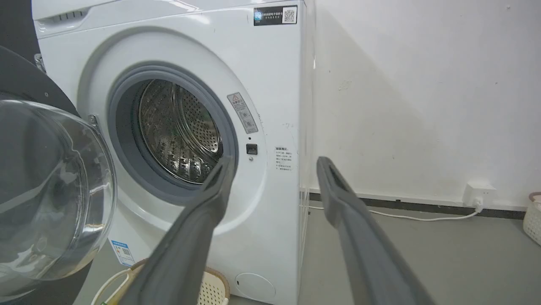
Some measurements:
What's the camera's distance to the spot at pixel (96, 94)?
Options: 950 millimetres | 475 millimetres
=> 475 millimetres
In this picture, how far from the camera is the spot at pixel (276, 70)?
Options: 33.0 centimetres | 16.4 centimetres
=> 33.0 centimetres
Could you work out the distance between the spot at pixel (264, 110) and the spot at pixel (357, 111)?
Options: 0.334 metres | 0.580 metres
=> 0.580 metres
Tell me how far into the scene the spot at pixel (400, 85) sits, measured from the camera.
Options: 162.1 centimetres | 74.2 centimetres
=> 74.2 centimetres
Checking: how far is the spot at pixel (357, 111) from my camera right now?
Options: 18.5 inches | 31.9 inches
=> 31.9 inches
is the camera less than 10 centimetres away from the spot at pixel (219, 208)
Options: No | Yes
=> Yes
